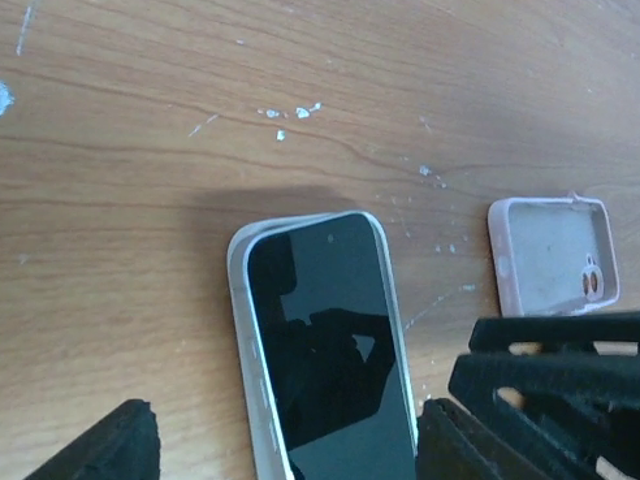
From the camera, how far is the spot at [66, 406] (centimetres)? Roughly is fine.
about 14 centimetres
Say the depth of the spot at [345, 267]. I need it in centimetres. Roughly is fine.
about 19 centimetres
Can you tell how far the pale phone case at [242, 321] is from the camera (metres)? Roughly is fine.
about 0.17 metres
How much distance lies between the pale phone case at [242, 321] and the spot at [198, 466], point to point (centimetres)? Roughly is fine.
about 5 centimetres
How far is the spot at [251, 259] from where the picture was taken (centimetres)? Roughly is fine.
about 17 centimetres
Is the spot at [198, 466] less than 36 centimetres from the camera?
yes
